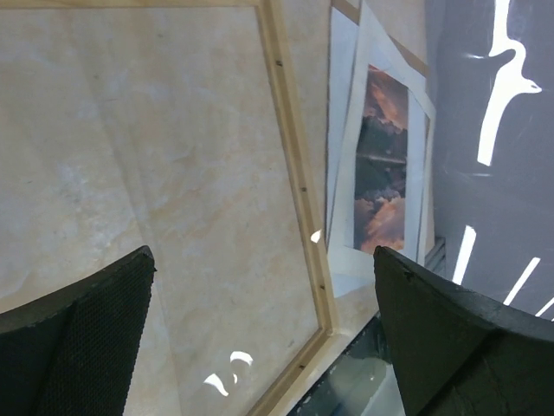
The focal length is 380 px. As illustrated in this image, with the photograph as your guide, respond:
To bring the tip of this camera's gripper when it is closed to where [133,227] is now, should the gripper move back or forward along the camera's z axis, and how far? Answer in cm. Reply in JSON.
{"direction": "forward", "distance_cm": 11.3}

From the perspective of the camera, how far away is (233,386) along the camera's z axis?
351 mm

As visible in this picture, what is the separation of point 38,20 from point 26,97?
4.6 centimetres

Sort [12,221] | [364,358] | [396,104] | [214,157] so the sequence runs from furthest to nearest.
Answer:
[396,104], [364,358], [214,157], [12,221]

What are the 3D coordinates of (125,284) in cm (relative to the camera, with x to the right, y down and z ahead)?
(-4.7, 2.4, 11.5)

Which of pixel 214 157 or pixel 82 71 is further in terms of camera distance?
pixel 214 157

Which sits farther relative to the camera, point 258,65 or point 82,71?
point 258,65

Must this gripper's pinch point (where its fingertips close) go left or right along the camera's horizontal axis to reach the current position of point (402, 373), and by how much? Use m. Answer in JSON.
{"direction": "right", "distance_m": 0.045}

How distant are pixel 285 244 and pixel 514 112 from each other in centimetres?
61.9

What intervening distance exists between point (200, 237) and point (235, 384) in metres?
0.151

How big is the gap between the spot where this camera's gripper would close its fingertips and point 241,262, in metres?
0.209

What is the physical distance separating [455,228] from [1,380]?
94.3cm

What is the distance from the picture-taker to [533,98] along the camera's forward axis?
2.385ft

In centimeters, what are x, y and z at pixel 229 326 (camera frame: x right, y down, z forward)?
(-4.4, 10.9, 34.4)

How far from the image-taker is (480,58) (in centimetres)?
75.9

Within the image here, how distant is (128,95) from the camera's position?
0.254 metres

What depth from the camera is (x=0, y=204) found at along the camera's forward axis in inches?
7.76

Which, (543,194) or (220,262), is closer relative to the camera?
(220,262)

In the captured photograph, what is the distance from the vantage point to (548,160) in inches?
29.17

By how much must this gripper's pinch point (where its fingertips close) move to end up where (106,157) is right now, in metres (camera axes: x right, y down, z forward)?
(-0.108, -0.053, 0.095)

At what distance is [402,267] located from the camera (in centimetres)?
12.0

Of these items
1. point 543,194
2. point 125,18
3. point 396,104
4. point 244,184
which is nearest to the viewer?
point 125,18

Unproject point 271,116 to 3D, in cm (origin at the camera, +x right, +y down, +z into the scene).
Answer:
(-0.6, -9.3, 38.0)

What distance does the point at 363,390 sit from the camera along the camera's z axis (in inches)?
22.49

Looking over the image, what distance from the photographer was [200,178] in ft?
1.013

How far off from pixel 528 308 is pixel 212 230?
825mm

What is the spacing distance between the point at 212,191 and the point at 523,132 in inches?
27.85
